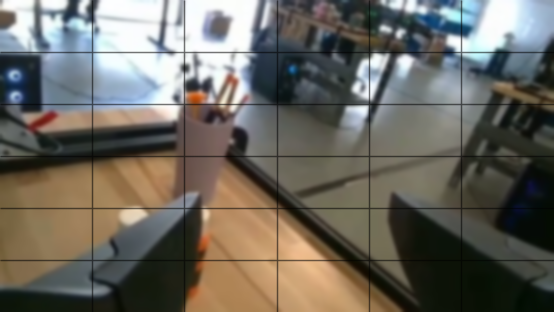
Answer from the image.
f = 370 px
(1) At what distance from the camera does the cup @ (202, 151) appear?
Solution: about 0.5 metres
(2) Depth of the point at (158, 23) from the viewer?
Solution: about 4.6 metres
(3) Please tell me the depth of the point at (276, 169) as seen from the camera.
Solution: about 2.4 metres
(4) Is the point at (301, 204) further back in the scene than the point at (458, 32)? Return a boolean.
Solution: false
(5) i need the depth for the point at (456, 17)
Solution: about 4.6 metres
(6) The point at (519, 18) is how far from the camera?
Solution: about 4.4 metres
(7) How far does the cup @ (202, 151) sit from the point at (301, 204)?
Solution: about 0.2 metres
